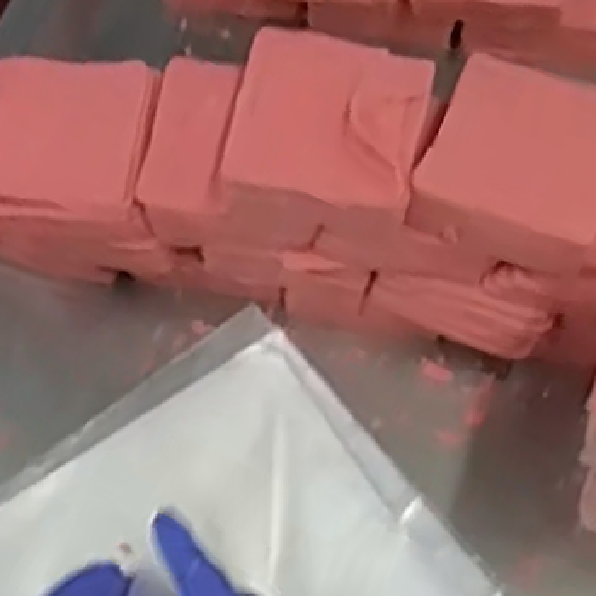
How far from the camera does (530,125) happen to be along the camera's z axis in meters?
0.546

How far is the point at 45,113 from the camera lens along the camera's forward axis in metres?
0.602

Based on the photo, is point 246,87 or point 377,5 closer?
point 246,87

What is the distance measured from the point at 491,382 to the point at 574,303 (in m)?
0.074

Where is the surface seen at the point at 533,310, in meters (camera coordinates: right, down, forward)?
(0.114, 0.006, 0.563)

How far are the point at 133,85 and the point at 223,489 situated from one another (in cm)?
21.0

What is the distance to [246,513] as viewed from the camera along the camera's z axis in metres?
0.573

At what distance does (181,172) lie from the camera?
0.574 metres

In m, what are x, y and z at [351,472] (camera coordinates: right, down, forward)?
(0.027, 0.087, 0.590)

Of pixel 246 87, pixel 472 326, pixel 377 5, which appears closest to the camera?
pixel 246 87

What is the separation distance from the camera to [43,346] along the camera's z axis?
62.8cm

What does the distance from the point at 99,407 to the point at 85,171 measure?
12.3 cm

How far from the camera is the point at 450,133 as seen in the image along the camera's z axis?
1.809ft

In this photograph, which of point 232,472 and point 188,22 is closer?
point 232,472

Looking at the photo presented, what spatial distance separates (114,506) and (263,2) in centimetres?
34.1

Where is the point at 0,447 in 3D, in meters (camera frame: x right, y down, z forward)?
(-0.151, 0.075, 0.594)

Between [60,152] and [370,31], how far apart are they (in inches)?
8.66

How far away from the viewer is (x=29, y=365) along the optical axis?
0.622 m

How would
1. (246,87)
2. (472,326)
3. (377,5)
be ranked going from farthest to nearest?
(377,5) → (472,326) → (246,87)

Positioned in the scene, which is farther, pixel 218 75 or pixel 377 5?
pixel 377 5

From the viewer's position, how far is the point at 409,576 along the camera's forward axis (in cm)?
56.7

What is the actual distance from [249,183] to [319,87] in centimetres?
6.2

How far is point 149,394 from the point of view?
61.2 cm
